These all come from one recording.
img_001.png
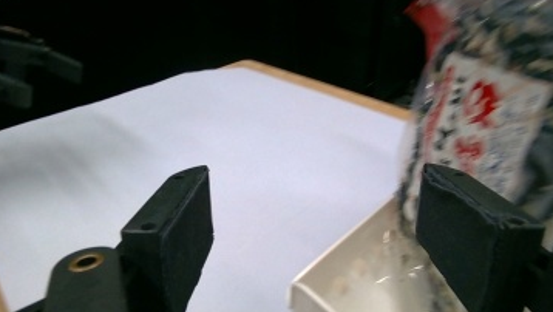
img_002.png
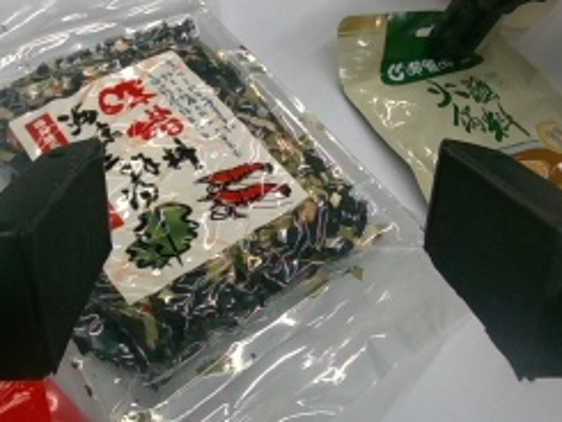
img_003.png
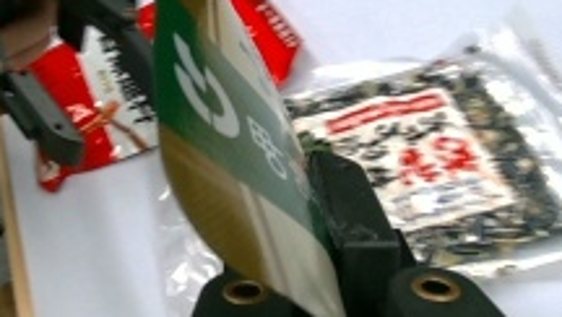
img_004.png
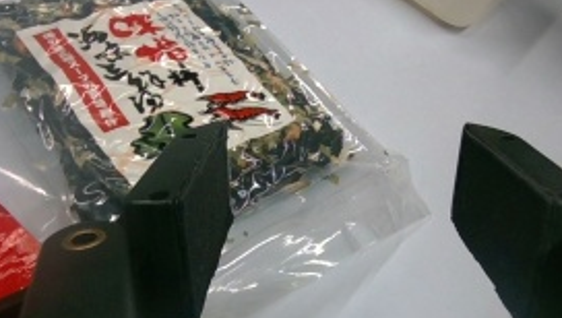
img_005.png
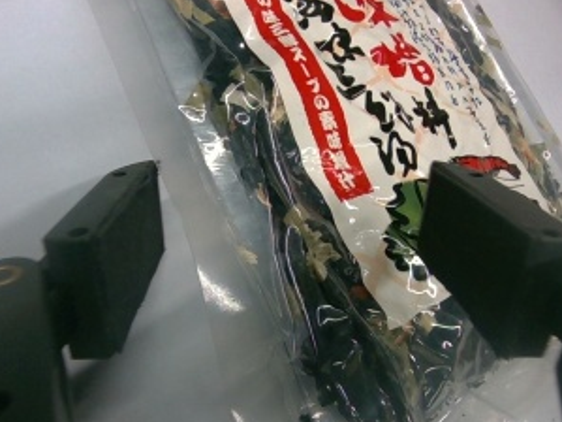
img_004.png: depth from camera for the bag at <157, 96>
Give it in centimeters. 23.6 cm
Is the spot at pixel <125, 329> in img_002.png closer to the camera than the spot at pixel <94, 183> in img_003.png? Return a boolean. True
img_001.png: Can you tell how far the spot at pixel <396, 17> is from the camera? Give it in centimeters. 158.3 cm
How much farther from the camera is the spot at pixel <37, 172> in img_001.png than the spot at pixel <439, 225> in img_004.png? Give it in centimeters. 18.3 cm
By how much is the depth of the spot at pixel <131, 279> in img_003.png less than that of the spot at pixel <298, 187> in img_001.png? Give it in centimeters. 5.3 cm
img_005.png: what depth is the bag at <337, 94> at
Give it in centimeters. 12.2 cm
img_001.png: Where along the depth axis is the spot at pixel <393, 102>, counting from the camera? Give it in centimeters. 206.5 cm
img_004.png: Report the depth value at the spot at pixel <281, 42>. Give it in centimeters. 31.9 cm
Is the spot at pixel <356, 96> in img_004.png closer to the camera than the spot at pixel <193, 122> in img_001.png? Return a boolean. True
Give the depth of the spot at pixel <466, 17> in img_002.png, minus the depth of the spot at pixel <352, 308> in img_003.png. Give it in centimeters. 22.1 cm
